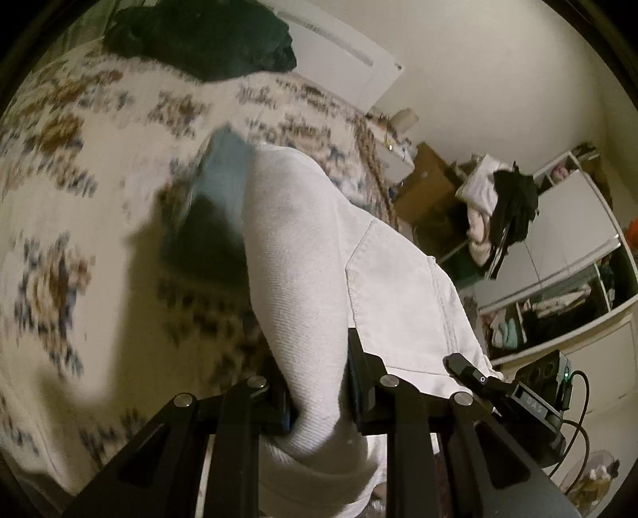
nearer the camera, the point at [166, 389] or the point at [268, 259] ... The point at [268, 259]
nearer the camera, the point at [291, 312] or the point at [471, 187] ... The point at [291, 312]
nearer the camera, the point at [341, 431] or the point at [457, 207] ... The point at [341, 431]
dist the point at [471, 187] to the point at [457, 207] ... 0.291 meters
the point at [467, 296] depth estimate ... 2.257 meters
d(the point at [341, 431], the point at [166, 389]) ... 0.337 meters
